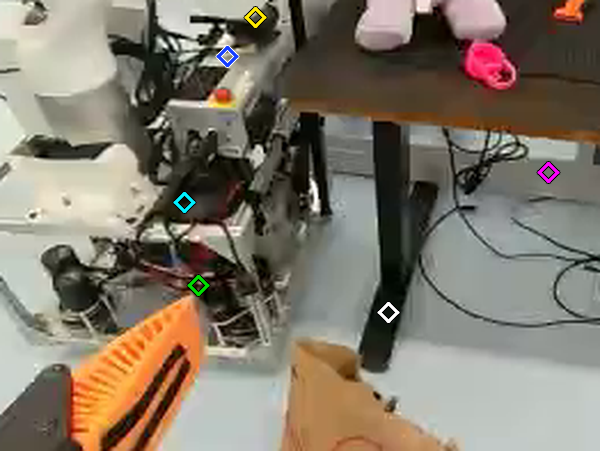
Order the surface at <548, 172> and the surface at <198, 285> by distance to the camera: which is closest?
The surface at <198, 285>

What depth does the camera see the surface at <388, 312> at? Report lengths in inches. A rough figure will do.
46 inches

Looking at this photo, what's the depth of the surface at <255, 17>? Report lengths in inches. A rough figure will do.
42 inches

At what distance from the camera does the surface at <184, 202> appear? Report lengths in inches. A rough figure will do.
38 inches

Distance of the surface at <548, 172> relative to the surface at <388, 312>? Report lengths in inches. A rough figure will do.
24 inches

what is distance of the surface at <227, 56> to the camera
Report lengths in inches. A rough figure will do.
41 inches

